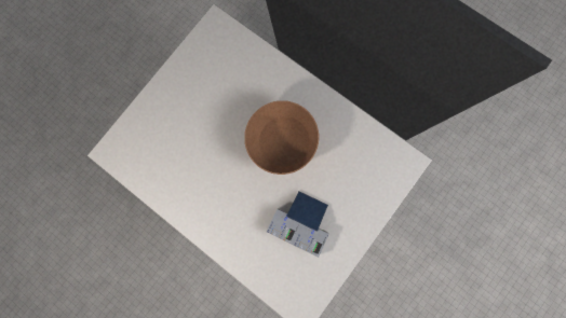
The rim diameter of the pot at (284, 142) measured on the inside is 17.3 centimeters.
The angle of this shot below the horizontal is 83°.
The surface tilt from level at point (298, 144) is 0°.
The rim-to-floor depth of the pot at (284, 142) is 7.6 centimeters.
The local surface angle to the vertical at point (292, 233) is 90°.
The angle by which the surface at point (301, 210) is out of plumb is 61°.
